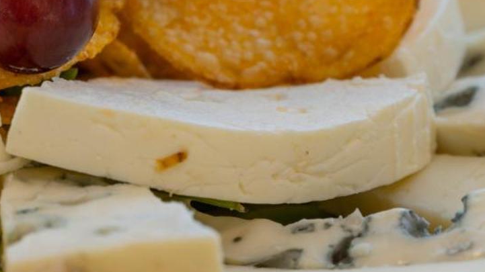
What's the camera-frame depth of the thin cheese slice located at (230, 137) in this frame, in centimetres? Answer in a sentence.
Seen from the camera, the thin cheese slice located at (230, 137) lies at a depth of 25.9 cm.
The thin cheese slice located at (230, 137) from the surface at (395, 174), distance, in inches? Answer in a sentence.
The estimated distance from the surface at (395, 174) to the thin cheese slice located at (230, 137) is 1.1 in.
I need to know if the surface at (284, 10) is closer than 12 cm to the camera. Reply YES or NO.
NO
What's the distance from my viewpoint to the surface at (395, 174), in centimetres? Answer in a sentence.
The camera is separated from the surface at (395, 174) by 27.3 cm.
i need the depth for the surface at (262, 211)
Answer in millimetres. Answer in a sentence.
In camera coordinates, the surface at (262, 211) has a depth of 271 mm.
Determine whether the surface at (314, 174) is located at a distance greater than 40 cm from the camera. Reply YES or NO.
NO
